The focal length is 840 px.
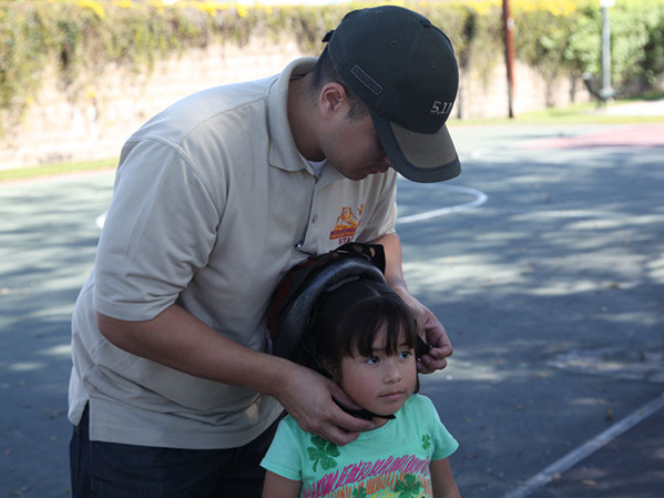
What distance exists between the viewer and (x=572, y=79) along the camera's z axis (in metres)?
32.9

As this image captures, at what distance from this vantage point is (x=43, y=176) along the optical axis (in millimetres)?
17790

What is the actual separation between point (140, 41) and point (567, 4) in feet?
57.7

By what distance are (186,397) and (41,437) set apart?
286 centimetres

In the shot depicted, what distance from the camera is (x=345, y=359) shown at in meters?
2.30

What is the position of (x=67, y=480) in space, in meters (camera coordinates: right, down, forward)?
(-1.35, 1.18, 4.29)

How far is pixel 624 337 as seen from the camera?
19.4 ft

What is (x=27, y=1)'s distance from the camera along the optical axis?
1986 centimetres

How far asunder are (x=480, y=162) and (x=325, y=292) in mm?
14891

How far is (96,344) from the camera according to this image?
7.50 ft

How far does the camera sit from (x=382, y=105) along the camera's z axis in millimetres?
2028

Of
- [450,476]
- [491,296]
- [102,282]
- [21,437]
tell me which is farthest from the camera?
[491,296]

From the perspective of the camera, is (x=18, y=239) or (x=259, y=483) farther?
(x=18, y=239)

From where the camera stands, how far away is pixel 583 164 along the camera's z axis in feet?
49.8

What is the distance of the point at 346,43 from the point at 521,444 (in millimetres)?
2978

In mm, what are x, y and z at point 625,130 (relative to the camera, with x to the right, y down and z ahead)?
(7525, -3038, 21449)

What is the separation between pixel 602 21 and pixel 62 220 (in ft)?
85.2

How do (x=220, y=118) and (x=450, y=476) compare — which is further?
(x=450, y=476)

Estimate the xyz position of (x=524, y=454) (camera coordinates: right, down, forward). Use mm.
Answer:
(992, 1055, 4311)

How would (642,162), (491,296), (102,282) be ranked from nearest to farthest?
1. (102,282)
2. (491,296)
3. (642,162)

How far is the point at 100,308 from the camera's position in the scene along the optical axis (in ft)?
6.60

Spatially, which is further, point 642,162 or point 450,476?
point 642,162

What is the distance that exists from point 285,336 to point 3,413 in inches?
137
